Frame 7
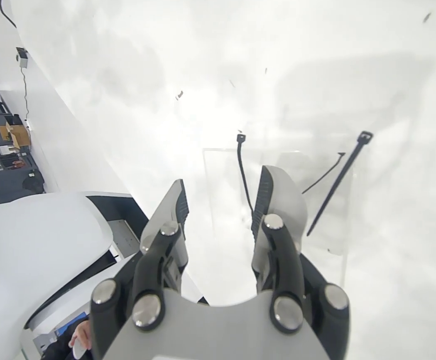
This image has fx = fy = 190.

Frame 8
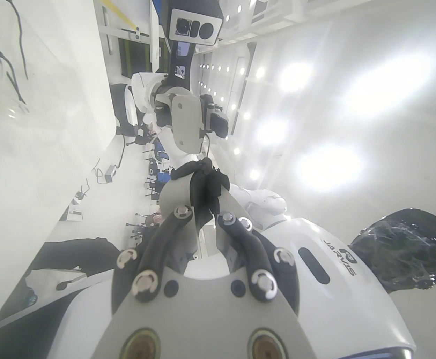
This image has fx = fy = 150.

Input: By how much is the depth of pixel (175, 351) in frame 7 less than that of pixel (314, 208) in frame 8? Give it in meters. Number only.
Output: 4.330
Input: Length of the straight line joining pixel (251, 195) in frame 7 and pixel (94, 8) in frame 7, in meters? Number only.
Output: 0.282
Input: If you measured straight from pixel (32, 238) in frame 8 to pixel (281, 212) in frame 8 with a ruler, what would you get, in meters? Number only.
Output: 0.589
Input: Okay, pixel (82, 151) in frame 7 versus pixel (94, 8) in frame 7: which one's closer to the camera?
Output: pixel (94, 8) in frame 7
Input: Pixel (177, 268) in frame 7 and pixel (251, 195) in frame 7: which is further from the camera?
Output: pixel (251, 195) in frame 7
